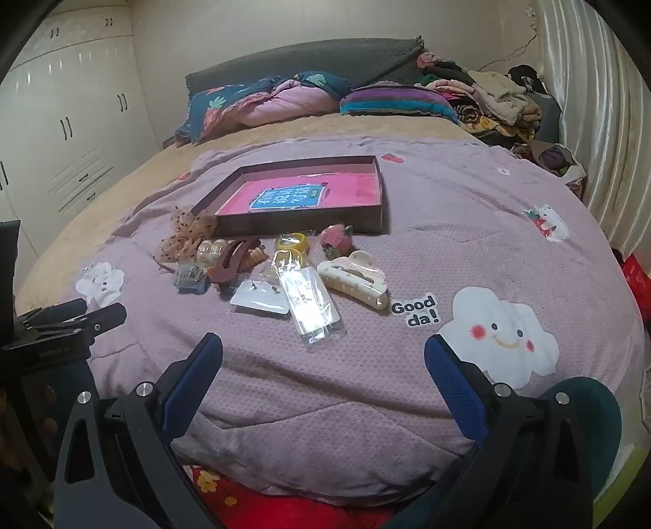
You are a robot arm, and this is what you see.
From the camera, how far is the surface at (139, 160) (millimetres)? 2038 millimetres
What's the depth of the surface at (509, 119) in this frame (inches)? 43.2 inches
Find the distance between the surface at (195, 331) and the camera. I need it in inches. 9.2 inches
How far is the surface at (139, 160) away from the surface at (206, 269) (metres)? 2.847 metres
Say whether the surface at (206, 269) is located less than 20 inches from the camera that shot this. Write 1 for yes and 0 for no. 1
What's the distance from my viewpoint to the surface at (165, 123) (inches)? 83.3 inches
